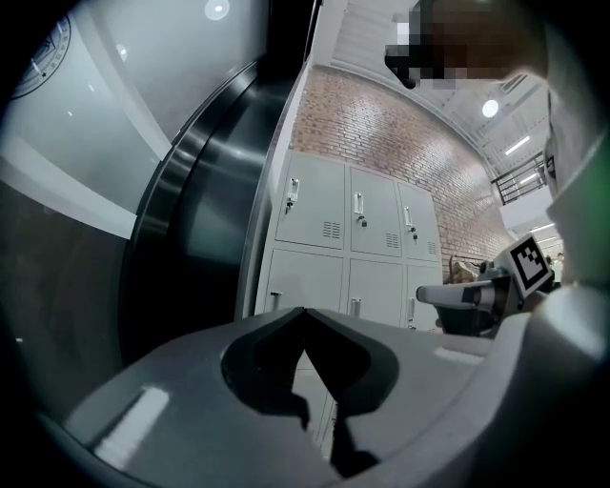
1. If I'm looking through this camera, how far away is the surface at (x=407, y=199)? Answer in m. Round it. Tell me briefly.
Looks like 0.7 m.
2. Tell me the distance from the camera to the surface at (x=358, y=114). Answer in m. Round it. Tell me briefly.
Approximately 1.4 m.
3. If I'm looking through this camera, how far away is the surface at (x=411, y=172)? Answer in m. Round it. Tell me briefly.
Estimated at 1.3 m.
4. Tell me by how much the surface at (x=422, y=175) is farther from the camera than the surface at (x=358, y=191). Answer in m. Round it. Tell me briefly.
Around 0.8 m deeper.
